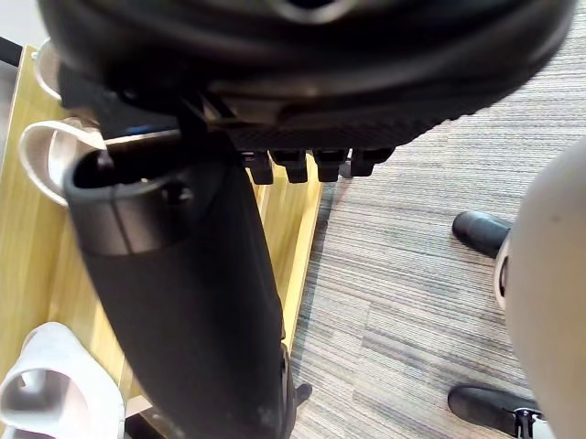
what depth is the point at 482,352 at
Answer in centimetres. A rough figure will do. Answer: The point at 482,352 sits about 49 cm away.
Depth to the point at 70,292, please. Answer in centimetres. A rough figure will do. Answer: The camera is 34 cm from the point at 70,292.
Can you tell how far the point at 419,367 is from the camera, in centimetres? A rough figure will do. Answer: Roughly 54 cm.
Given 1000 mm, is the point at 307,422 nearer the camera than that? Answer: Yep.
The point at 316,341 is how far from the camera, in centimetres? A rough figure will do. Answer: The depth is 65 cm.
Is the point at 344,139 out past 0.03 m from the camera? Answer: Yep.
